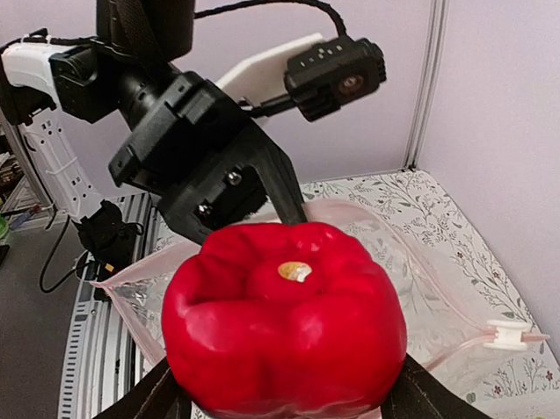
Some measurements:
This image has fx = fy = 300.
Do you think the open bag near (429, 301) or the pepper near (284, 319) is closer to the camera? The pepper is closer.
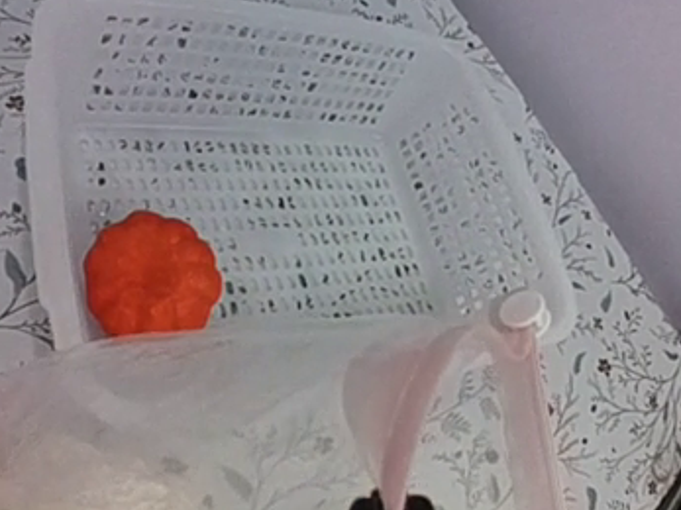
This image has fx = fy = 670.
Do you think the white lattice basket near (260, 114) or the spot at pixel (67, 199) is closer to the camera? The spot at pixel (67, 199) is closer.
